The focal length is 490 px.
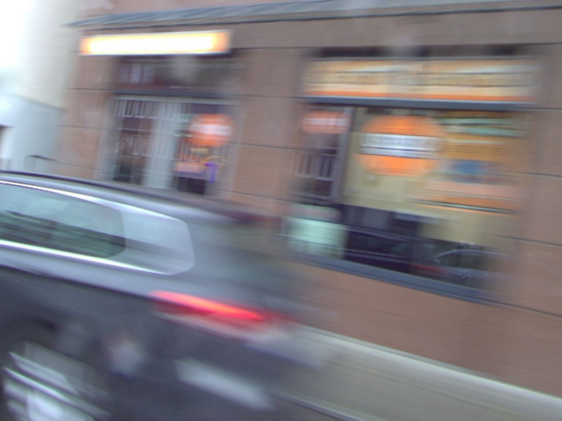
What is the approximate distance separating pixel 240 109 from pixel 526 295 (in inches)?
160

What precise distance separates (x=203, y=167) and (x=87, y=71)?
13.4 feet

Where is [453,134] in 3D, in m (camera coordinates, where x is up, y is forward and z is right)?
(0.86, 5.90, 1.96)

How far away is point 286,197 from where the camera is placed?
6588mm

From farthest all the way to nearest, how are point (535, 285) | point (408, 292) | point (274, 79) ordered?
point (274, 79)
point (408, 292)
point (535, 285)

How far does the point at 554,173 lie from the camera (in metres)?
5.30

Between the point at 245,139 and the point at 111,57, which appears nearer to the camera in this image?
the point at 245,139

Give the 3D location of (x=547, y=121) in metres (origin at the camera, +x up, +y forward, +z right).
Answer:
(0.88, 5.32, 2.71)

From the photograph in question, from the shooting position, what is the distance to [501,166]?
566 cm

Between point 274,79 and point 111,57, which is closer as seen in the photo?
point 274,79

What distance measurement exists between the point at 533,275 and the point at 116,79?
6.66m

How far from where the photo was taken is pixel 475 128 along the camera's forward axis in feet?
18.9

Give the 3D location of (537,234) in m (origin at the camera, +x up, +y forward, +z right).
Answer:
(-0.23, 5.31, 2.58)

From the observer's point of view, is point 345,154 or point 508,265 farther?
point 345,154

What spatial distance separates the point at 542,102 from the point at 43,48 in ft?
34.2

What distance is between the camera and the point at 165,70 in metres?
9.01

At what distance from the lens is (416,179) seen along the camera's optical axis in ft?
23.7

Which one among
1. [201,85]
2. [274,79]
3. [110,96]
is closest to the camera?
[274,79]

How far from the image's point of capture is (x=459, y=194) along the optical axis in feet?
19.1

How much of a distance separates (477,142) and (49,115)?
9831 millimetres

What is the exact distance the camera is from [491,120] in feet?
18.7

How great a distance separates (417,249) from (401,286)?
474 mm

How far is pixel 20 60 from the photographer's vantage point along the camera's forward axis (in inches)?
414
